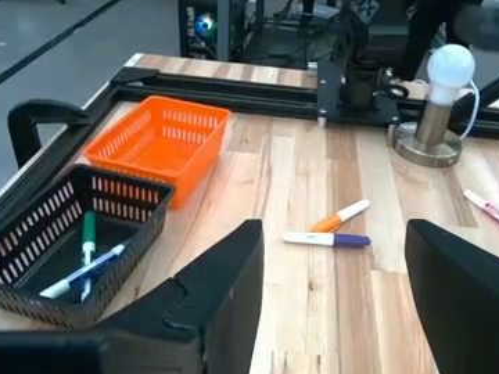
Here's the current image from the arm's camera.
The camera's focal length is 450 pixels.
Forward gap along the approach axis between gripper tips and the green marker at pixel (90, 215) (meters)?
0.312 meters
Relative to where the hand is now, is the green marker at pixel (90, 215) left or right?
left
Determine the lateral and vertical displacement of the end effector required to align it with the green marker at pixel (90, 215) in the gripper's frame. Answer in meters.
0.222 meters left, 0.148 meters down
